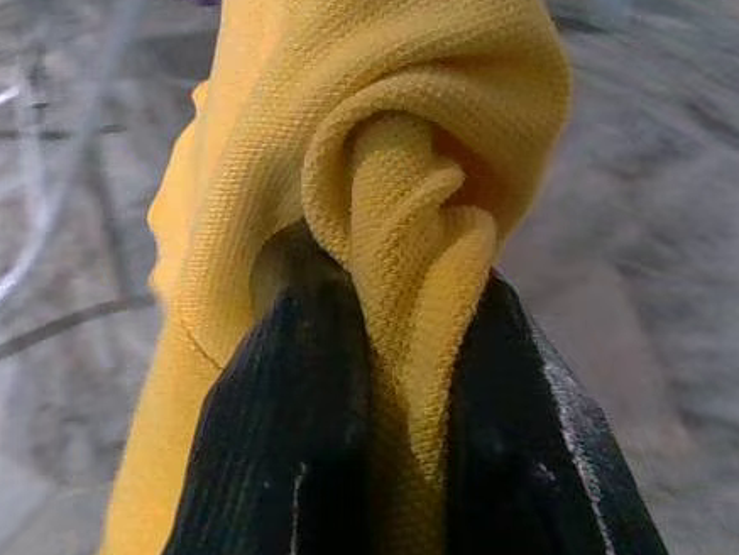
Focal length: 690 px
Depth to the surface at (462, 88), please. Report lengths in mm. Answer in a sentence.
The surface at (462, 88) lies at roughly 74 mm from the camera.
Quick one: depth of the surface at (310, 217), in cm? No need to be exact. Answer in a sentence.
The surface at (310, 217) appears at a camera distance of 8 cm.
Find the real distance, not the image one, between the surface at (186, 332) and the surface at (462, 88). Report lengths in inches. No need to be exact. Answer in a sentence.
The real-world distance between the surface at (186, 332) and the surface at (462, 88) is approximately 2 in.
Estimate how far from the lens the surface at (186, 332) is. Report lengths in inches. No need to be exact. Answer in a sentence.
The surface at (186, 332) appears at a camera distance of 4 in.
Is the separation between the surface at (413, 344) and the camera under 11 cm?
yep
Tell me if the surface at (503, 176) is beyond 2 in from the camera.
yep
